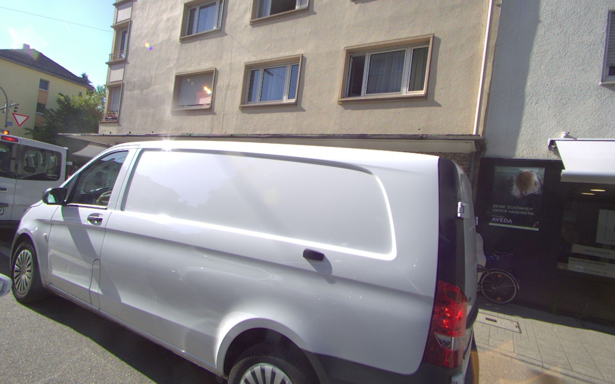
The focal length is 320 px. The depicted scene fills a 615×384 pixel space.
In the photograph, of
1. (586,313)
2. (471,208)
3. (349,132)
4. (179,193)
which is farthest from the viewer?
(349,132)

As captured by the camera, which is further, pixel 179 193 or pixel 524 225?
pixel 524 225

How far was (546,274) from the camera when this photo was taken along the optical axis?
6.03m

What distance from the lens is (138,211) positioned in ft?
8.66

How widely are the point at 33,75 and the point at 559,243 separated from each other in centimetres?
5074

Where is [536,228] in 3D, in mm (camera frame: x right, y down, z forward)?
(4443, 519, 6167)

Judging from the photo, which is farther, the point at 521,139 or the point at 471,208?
the point at 521,139

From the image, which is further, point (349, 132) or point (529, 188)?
point (349, 132)

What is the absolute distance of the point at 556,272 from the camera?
594 cm

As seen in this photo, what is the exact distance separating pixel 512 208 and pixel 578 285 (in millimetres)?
1695

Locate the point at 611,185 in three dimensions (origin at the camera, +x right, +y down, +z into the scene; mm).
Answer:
(4087, -204, 4270)

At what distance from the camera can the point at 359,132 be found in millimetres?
8239

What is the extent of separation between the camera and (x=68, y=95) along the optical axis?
132ft

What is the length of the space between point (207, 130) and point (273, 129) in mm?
3022

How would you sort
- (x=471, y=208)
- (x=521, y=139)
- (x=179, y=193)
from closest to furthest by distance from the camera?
(x=471, y=208), (x=179, y=193), (x=521, y=139)

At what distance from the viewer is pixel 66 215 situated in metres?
3.15

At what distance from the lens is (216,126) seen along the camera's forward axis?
36.4ft

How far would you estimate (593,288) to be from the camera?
5.68 m

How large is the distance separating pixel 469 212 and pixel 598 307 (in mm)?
6330

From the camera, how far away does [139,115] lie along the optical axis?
535 inches

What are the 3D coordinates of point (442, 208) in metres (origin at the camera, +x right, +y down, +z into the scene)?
(0.64, 0.04, 1.53)

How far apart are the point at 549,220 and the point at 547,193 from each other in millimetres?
506

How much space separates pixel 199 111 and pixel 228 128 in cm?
175
